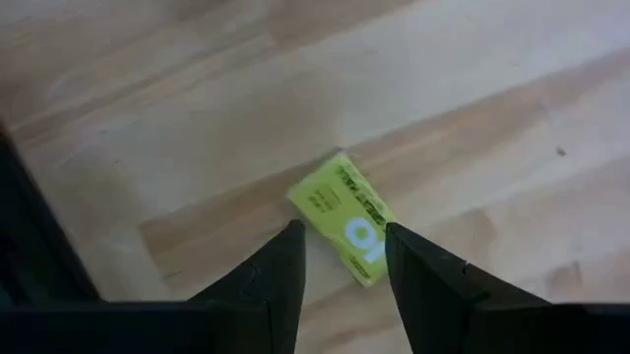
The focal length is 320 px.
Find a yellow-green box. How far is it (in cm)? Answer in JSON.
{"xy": [342, 216], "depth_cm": 14.0}
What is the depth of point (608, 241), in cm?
16.0
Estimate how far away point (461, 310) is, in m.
0.06
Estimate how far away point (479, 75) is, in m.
0.14
